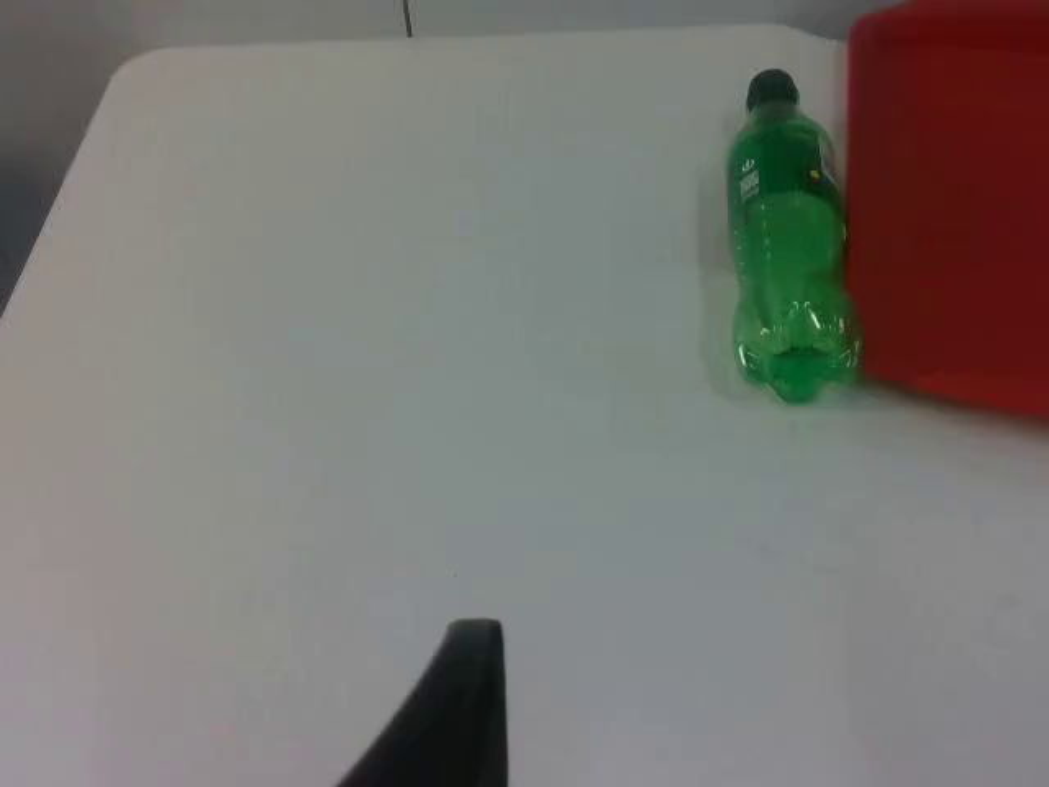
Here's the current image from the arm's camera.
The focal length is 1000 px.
Input: If pixels are streamed from the bottom row upward, does the green bottle @ [795, 335] arrive after the black cap @ [774, 86]?
Output: No
Input: Would the black cap @ [774, 86] have to move rightward in the picture to reach its centre?
Output: No
Input: If someone looks at this photo as it is, which side, right or left, should they search for the black cap @ [774, 86]?
Output: Right
Input: If this photo were rotated 360 degrees, which side would the green bottle @ [795, 335] be on, right or left?
Output: Right
